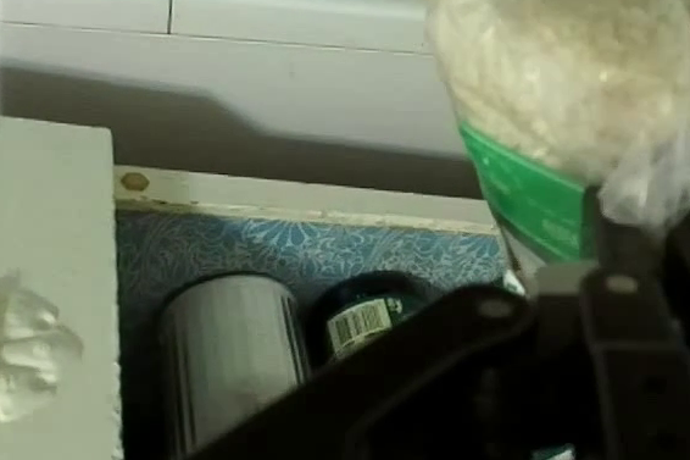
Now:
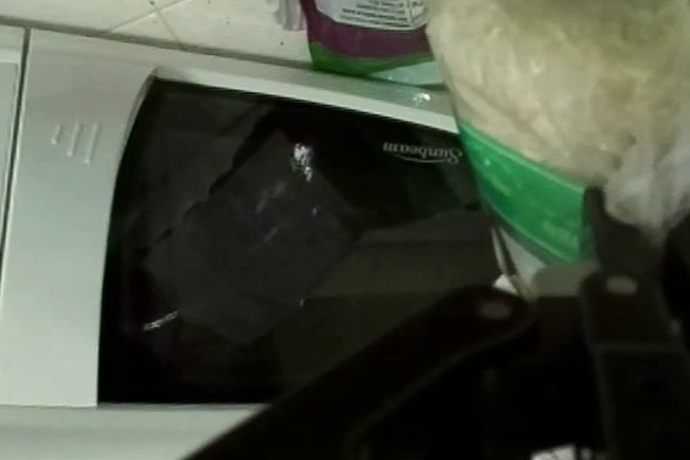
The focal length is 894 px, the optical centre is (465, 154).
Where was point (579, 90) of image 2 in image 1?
moved
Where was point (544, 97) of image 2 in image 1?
moved
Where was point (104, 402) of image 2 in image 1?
out of view
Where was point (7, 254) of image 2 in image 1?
out of view
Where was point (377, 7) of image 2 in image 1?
out of view
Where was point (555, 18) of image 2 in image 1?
moved
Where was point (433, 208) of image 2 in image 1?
out of view
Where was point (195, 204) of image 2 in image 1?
out of view
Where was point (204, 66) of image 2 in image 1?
out of view
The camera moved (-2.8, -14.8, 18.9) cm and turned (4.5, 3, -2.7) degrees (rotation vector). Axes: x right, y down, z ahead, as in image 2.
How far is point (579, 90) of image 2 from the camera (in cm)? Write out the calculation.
Same point in image 1: it moved, so can't triangulate
Depth ≈ 15.4 cm
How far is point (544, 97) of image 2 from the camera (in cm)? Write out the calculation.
Same point in image 1: it moved, so can't triangulate
Depth ≈ 15.7 cm
